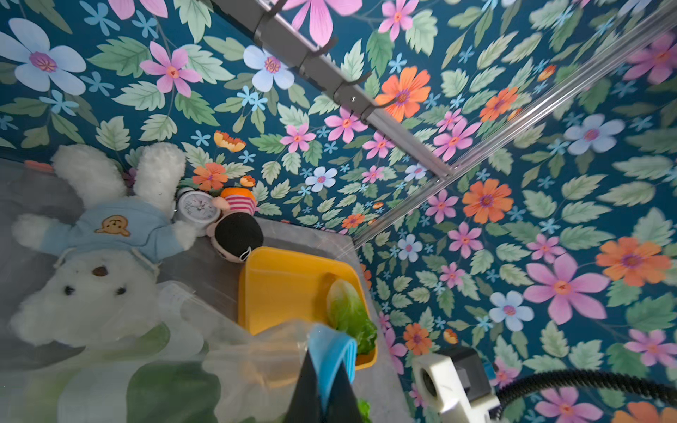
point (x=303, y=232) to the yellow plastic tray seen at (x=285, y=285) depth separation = 15.5 cm
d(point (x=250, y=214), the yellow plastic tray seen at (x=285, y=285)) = 19.2 cm
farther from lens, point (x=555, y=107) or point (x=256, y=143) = point (x=555, y=107)
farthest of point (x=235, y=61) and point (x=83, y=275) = point (x=235, y=61)
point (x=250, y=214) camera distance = 52.3 cm
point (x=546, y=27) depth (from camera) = 45.9 cm
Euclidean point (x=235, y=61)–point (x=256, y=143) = 15.3 cm
